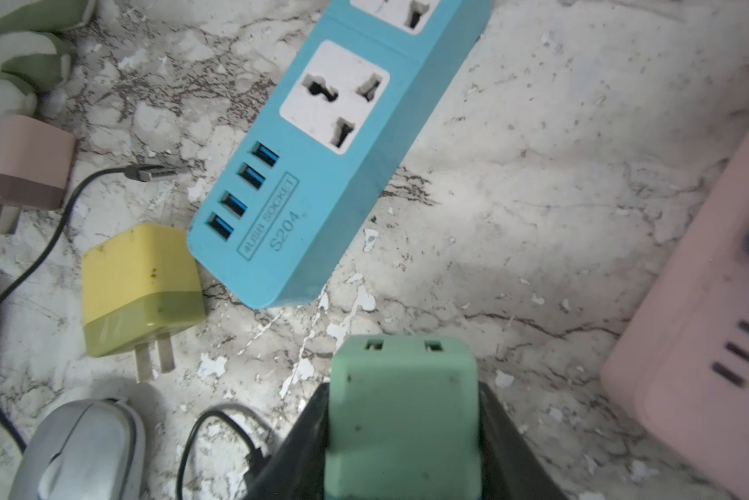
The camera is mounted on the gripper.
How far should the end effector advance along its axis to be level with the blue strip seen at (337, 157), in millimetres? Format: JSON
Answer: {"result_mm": 44}
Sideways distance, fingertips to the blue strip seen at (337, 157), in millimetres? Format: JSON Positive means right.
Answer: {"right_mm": -22}
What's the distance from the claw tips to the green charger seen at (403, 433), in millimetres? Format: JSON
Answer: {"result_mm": 22}
